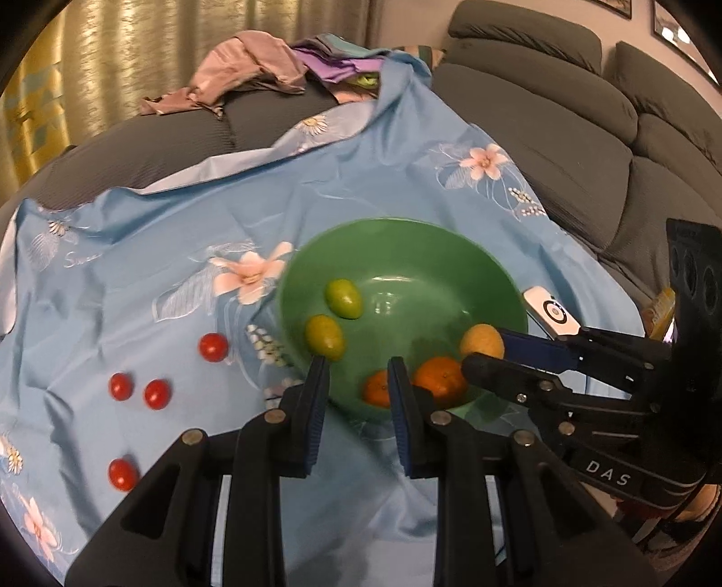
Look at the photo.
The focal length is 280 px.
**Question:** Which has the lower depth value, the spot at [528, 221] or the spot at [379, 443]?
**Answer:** The spot at [379, 443]

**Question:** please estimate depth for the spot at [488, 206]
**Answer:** 49.7 cm

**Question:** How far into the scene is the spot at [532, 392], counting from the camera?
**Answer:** 9.9 cm

